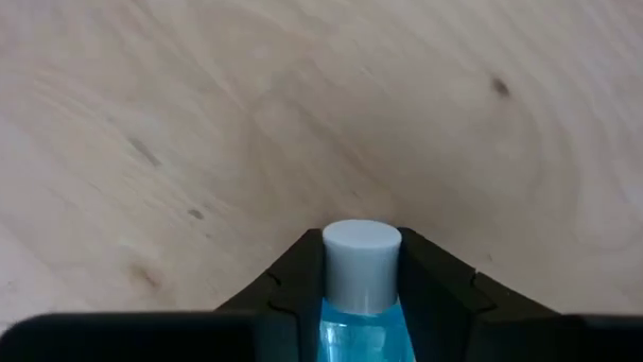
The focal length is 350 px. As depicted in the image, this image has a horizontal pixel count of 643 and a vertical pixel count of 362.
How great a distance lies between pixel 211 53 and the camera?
99 mm

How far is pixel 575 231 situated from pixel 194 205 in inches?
4.54

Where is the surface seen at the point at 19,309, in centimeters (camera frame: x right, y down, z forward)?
(-11.2, 4.8, 12.6)

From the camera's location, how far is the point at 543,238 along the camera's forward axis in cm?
9.9

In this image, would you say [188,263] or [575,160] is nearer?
[575,160]

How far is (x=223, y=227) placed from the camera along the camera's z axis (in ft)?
0.361

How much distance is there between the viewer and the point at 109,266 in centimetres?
11.8

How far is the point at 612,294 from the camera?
10.1 centimetres

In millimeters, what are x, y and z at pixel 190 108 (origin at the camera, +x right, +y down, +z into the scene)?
(-39, -22, 103)

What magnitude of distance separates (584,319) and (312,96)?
0.262 feet

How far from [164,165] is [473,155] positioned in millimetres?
93

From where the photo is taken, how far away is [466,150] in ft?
0.317

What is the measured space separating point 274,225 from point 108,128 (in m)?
0.060

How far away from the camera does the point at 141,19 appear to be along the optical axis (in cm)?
9.9

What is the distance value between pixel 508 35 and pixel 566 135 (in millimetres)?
32

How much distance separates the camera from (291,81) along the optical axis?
9.8cm

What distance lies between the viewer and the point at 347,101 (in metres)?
0.098

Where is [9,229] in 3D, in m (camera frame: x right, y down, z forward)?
(-0.110, 0.017, 0.120)

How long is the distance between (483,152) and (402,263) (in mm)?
39
